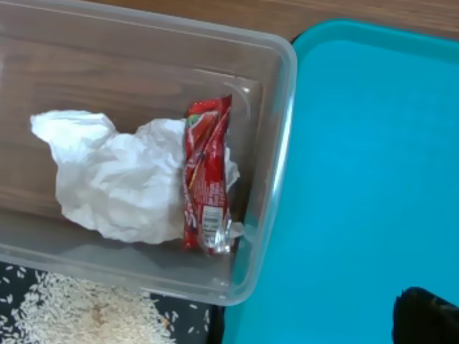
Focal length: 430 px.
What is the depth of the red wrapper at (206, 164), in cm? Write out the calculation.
Physical span ≈ 12.7 cm
Endpoints: (206, 100), (206, 252)
Span in the image = 252 − 100 = 152 px
Distance = focal length × physical span / span in the image = 430 × 12.7 / 152 = 35.9 cm
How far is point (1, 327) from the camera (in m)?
0.390
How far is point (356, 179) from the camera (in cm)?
37.2
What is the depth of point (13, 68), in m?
0.398
